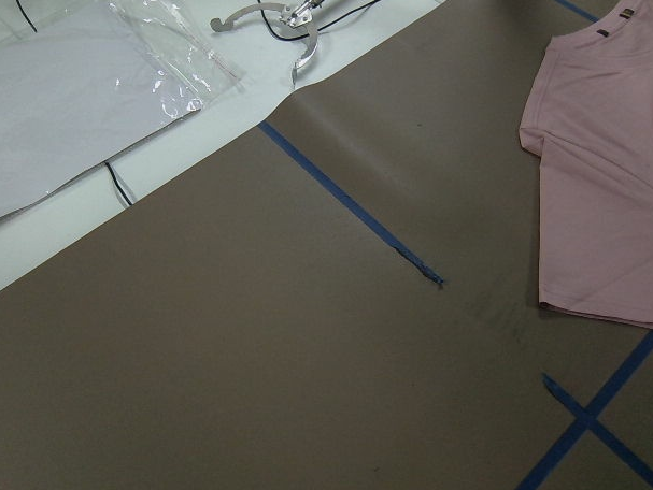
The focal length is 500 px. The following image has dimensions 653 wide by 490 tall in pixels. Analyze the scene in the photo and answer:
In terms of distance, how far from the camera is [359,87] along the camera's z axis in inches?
21.58

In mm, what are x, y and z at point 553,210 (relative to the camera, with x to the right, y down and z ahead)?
(212, -33, 469)

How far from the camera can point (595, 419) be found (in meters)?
0.38

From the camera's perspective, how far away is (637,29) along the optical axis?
586mm

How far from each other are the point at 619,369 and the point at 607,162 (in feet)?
0.69

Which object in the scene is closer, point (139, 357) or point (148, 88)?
point (139, 357)

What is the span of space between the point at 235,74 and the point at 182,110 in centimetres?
9.5

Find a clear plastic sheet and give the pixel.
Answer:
(107,91)

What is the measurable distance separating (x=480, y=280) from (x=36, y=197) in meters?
0.52

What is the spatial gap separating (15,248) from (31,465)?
29.6 centimetres

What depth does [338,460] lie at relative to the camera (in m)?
0.37

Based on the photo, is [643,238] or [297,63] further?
[297,63]

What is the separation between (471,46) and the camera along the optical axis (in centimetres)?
57.7

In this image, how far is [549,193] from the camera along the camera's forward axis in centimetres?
47.7

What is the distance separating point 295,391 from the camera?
39.1cm

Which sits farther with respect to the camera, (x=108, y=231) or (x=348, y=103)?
(x=348, y=103)

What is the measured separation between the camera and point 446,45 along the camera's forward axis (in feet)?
1.90

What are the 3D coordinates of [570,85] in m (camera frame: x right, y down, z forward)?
(0.266, -0.174, 0.545)
